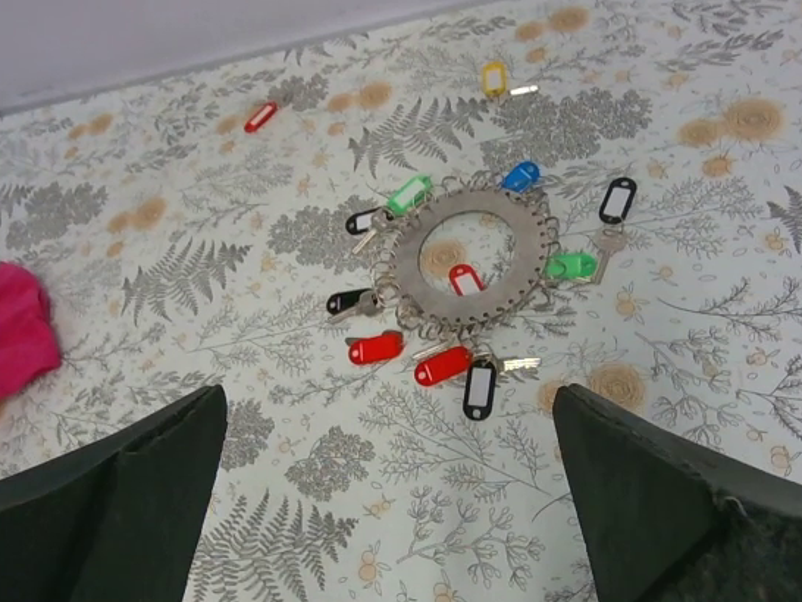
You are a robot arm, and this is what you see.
The black-tagged key at (x=482, y=375) right or left of gripper?

Right

Compared to the black-tagged key at (x=482, y=375), does the black tag at (x=616, y=206) lie to the left or the right in this wrist-camera image?

Right

Hey, how would you shift the green tag at (x=563, y=266) so it ends up where the black-tagged key at (x=482, y=375) is? Use the camera's left/right, up/down and forward/back.

Left: 6.8 centimeters, then down: 8.6 centimeters, then back: 1.8 centimeters

